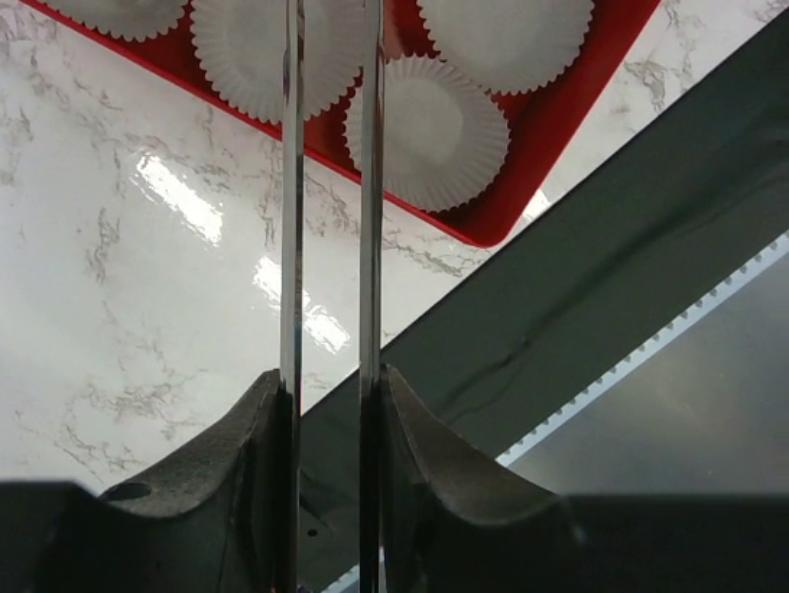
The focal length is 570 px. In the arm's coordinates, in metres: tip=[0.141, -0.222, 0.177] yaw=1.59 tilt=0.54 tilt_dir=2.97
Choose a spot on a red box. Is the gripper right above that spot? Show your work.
Red box: pixel (546, 116)
Going straight down, the gripper lands at: (296, 235)
Offset right in the image ≈ 0.118 m
Offset up in the image ≈ 0.062 m
Image right, in the arm's axes = (cos(yaw), sin(yaw)) = (cos(1.59), sin(1.59)) = (-0.019, 1.000)
Image up, in the arm's axes = (-sin(yaw), cos(yaw)) = (-1.000, -0.019)
Move = offset right × image right + offset up × image up = 0.118 × (-0.019, 1.000) + 0.062 × (-1.000, -0.019) = (-0.064, 0.117) m
Goal = tip + move = (0.141, -0.222) + (-0.064, 0.117) = (0.077, -0.105) m
Length of the move = √((-0.064)² + 0.117²) = 0.133 m
Lined up (within 0.02 m)? 0.133 ≥ 0.02, so no
